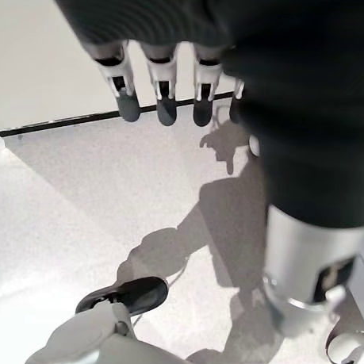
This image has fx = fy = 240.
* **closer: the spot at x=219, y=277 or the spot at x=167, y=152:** the spot at x=219, y=277
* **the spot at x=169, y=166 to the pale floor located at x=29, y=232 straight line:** 13.0 inches
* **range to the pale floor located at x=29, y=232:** 19.8 inches
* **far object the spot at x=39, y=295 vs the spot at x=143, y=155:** the spot at x=143, y=155
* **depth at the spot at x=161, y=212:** 21.5 inches
